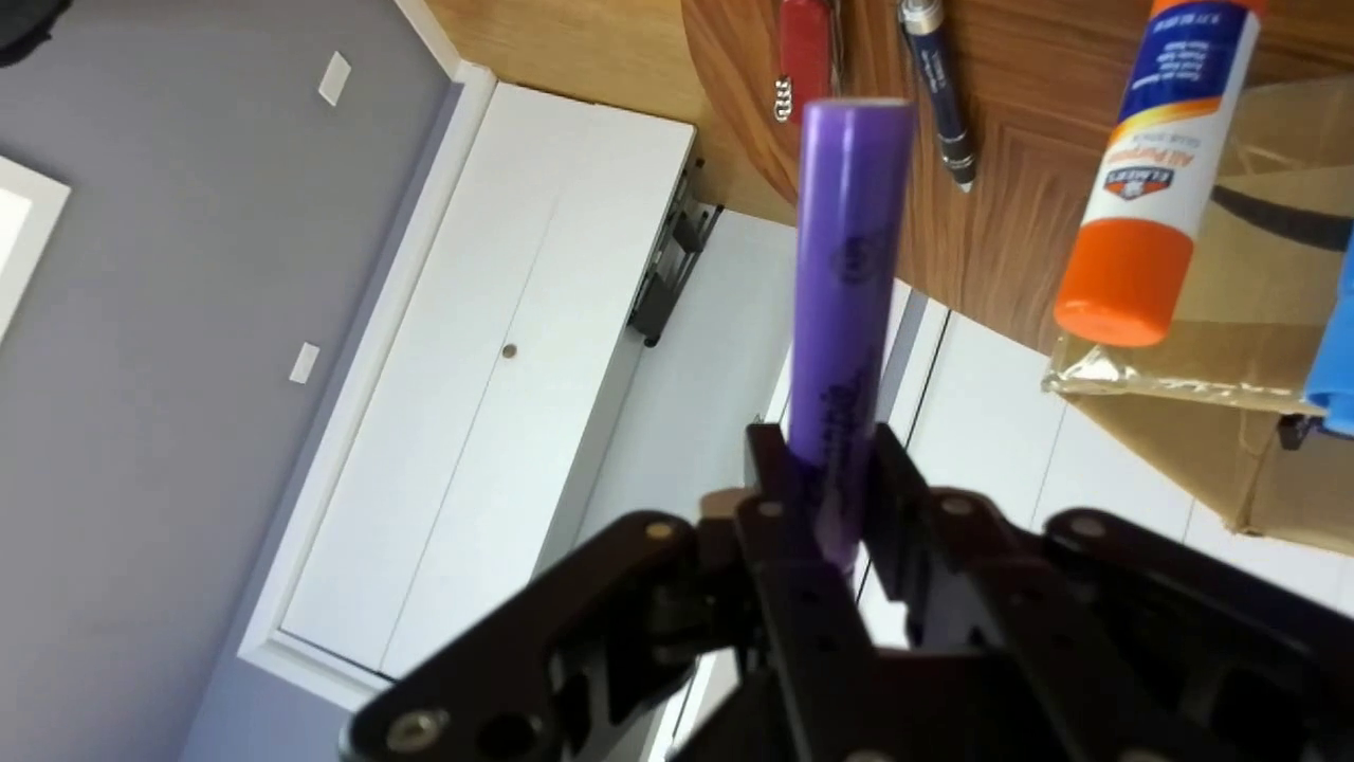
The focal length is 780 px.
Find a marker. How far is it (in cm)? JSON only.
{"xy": [852, 233], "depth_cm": 12.3}
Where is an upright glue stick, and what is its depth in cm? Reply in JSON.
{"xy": [1153, 191], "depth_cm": 19.3}
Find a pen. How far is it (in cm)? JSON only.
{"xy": [937, 96], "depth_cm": 29.1}
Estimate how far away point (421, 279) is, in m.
2.502
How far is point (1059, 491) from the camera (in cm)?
210.4
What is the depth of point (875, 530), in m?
0.147
